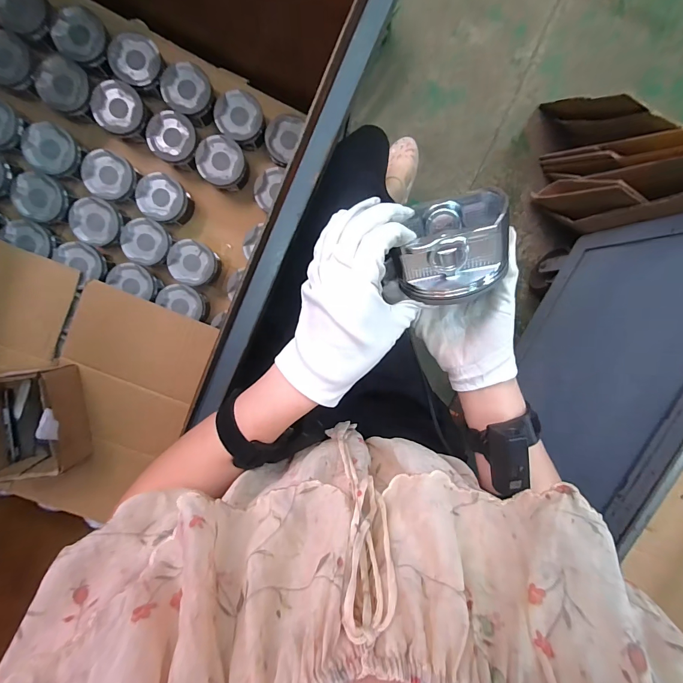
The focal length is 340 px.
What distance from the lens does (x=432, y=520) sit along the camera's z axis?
0.22 metres

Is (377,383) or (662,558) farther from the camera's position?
(662,558)

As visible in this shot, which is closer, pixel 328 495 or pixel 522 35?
pixel 328 495

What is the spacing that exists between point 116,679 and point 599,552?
247 mm

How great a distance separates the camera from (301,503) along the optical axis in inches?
9.51

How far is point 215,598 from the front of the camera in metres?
0.19

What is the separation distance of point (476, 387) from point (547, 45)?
122.5 centimetres

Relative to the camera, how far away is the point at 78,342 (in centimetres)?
70.2

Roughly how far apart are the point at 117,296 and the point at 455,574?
29.36 inches

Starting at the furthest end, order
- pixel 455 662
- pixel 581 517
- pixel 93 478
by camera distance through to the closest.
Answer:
pixel 93 478
pixel 581 517
pixel 455 662

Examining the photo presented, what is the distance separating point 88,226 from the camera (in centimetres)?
69.4

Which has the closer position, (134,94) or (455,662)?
(455,662)

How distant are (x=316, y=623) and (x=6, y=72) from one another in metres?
1.00

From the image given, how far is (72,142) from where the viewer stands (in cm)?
65.2

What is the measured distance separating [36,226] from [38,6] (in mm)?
385

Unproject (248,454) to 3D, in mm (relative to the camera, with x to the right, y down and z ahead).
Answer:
(-81, 99, 298)

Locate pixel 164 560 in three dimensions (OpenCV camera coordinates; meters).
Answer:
(-0.106, 0.132, 0.204)

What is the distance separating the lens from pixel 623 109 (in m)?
0.66

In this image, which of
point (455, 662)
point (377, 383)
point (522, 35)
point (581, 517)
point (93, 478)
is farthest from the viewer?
point (522, 35)

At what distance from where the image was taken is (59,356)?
70.2 centimetres

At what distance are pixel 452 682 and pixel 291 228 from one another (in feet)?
1.25

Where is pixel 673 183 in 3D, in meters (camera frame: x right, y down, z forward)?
(0.613, -0.292, 0.627)

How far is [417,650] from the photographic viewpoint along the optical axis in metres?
0.17
